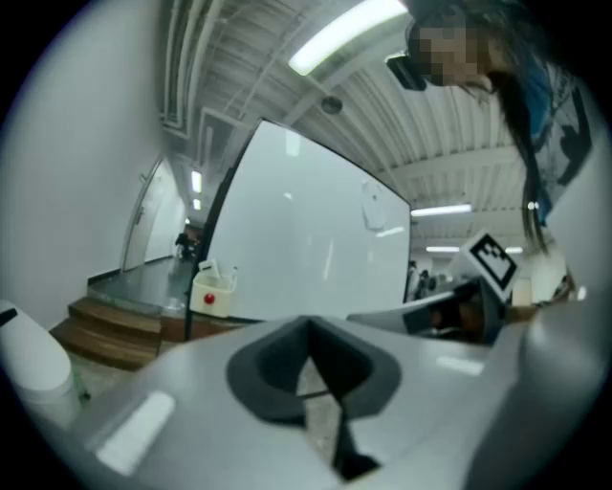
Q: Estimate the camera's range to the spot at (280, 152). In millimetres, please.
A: approximately 593 millimetres
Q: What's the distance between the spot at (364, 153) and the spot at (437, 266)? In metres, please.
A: approximately 3.670 metres
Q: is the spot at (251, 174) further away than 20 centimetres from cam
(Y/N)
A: Y
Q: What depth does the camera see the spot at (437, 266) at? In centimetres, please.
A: approximately 321.4 centimetres
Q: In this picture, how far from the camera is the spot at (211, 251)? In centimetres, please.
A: approximately 45.7 centimetres
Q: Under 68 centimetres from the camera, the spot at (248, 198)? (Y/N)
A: Y
